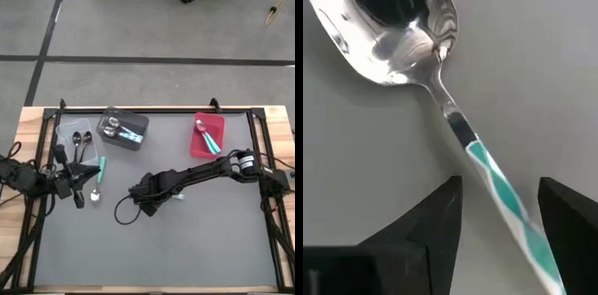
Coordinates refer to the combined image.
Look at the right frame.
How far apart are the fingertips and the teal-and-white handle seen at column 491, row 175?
14 mm
